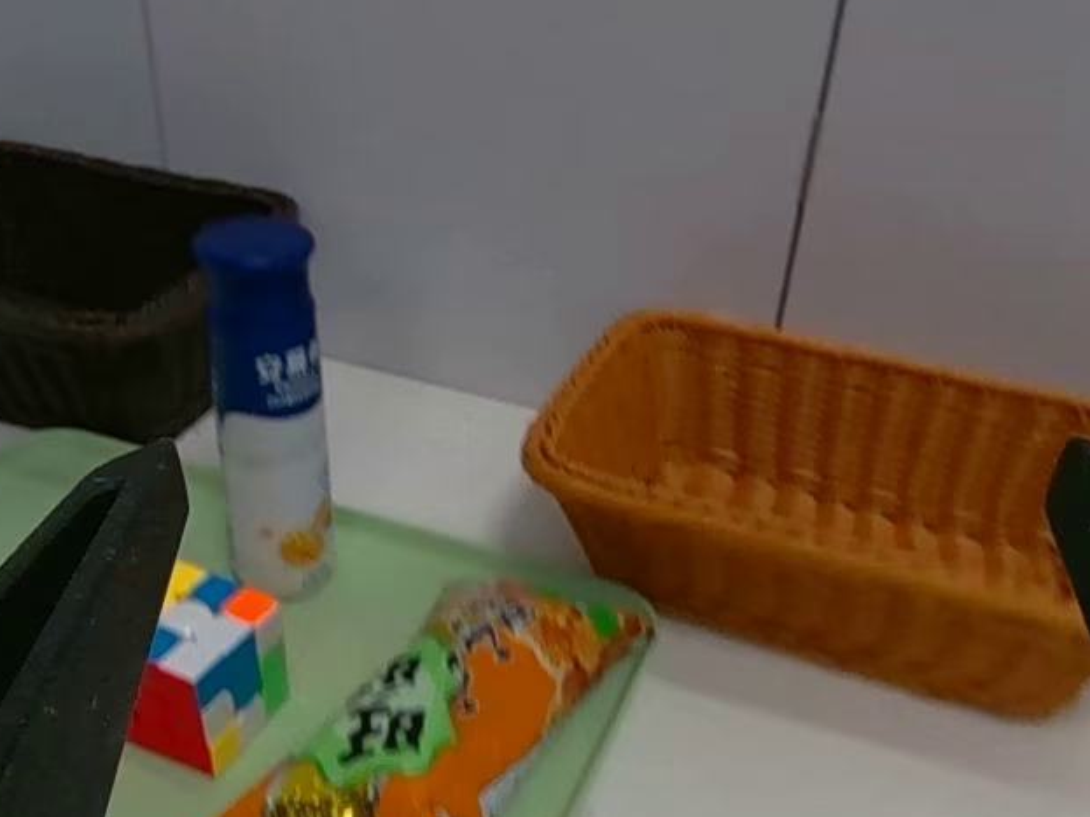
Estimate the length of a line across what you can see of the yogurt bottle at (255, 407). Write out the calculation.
Actual size ≈ 4.4 cm
Edge pixels: (215, 410), (320, 404)
Size in pixels = √((320 − 215)² + (410 − 404)²) = 105 px
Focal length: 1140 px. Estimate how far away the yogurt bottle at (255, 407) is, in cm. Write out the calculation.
Distance from the camera = focal length × actual size / size in pixels = 1140 × 4.4 / 105 = 47.8 cm
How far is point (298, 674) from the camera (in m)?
0.508
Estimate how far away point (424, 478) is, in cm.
64.9
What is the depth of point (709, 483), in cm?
63.9
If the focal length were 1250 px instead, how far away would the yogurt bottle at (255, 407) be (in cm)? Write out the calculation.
Distance from the camera = focal length × actual size / size in pixels = 1250 × 4.4 / 105 = 52.4 cm
